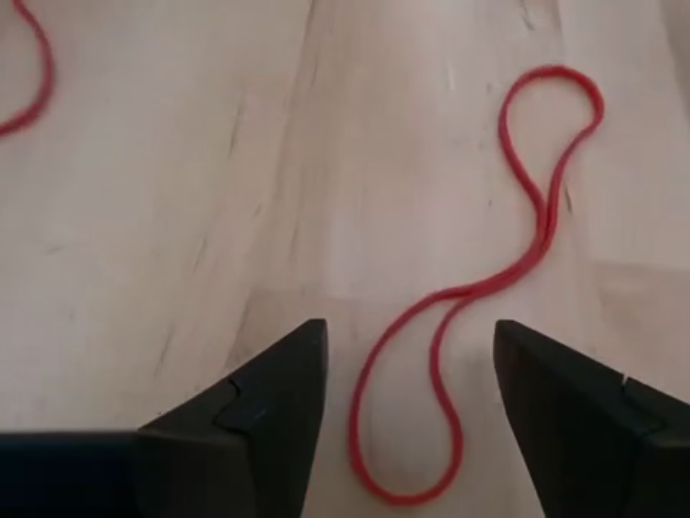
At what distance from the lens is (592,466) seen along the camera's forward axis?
0.07 meters

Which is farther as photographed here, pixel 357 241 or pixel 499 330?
pixel 357 241

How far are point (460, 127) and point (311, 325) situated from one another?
0.08m

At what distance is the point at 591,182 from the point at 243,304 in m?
0.11

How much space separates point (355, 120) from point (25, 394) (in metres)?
0.11

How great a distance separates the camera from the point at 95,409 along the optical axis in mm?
107

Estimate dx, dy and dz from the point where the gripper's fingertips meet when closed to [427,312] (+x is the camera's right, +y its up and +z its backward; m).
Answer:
(0.005, 0.006, -0.011)

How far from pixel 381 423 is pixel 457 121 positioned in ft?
0.31

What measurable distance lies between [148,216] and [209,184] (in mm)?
18

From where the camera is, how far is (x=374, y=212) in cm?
13.1

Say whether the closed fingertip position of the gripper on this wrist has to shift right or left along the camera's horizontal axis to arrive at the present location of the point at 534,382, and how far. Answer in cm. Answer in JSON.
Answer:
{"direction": "right", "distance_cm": 1.8}

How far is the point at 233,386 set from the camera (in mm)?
74

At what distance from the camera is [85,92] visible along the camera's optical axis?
14.4cm

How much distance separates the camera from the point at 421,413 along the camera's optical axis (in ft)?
0.36

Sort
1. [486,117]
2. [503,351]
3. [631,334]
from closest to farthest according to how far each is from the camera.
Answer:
[503,351] < [631,334] < [486,117]

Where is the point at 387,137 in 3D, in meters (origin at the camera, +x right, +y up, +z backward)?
(0.013, 0.037, -0.142)

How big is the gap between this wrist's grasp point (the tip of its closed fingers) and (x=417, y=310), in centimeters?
1.3

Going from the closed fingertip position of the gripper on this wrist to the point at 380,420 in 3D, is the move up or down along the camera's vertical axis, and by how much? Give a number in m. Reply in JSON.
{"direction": "down", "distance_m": 0.018}

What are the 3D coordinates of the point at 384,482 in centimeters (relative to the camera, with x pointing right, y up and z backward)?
(0.9, -5.0, -10.2)

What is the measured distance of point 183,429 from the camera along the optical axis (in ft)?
0.20

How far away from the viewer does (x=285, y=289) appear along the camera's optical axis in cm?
12.0

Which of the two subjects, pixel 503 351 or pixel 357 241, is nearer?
pixel 503 351

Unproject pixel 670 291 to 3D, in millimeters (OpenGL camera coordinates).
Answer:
(91, -9, -124)

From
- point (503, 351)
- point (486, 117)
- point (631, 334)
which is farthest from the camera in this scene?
point (486, 117)

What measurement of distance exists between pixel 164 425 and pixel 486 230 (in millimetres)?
97

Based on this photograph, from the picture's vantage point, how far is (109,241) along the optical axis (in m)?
0.12
